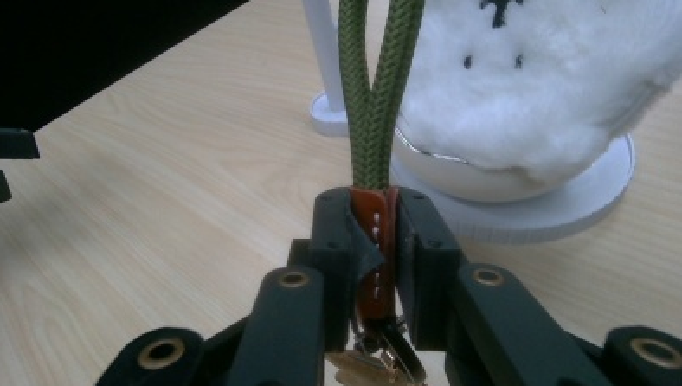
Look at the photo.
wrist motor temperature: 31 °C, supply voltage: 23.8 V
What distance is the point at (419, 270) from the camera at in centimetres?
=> 7.6
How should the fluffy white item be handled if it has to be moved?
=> Hold it gently so the soft fur isn't pulled or crushed.
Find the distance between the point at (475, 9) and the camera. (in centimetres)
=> 19.5
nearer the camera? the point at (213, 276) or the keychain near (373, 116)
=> keychain near (373, 116)
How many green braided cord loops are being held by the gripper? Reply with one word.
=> One
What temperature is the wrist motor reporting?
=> The wrist motor is reporting 31 °C.
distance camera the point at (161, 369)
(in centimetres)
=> 5.2
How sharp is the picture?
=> Slightly soft and grainy
